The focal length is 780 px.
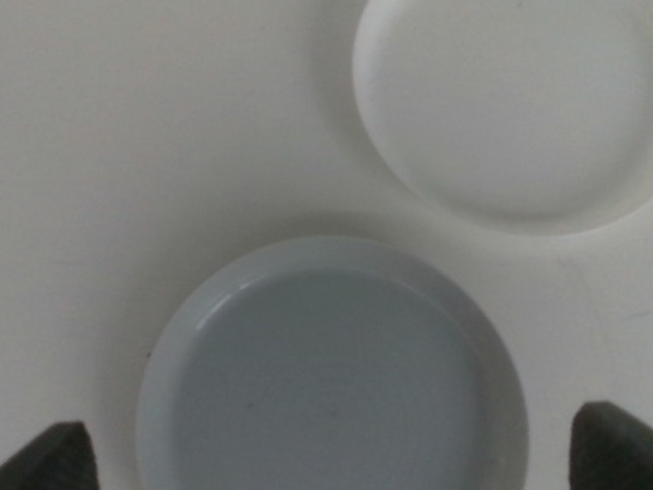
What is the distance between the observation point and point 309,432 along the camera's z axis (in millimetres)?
375

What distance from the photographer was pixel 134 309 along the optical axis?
1.295 ft

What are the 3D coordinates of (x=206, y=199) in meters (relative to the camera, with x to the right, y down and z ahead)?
(-0.064, -0.024, 0.414)

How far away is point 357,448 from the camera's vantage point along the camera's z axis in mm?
374

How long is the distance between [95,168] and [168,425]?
14.5cm

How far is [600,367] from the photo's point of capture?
388mm

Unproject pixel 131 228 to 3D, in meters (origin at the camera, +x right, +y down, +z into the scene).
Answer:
(-0.103, -0.009, 0.408)

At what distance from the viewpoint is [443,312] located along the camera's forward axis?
15.62 inches

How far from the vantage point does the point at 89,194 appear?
414 mm

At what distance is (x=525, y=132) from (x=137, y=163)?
0.694 feet

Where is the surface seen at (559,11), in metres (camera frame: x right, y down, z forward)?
(0.134, -0.135, 0.456)

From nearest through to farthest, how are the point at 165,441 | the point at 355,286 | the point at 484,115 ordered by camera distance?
the point at 165,441 < the point at 355,286 < the point at 484,115

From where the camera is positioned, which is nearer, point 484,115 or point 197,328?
point 197,328

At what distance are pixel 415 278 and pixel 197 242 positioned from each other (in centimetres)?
11.5

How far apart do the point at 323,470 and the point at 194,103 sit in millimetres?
209

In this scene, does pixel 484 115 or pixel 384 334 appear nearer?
pixel 384 334

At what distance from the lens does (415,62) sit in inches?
17.42

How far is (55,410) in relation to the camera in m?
0.378

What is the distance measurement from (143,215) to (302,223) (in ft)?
0.277

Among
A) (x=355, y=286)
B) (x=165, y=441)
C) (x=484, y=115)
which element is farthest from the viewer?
(x=484, y=115)

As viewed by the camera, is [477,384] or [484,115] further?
[484,115]

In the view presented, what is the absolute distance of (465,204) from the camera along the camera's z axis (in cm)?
41.4

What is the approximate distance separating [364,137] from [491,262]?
97 millimetres
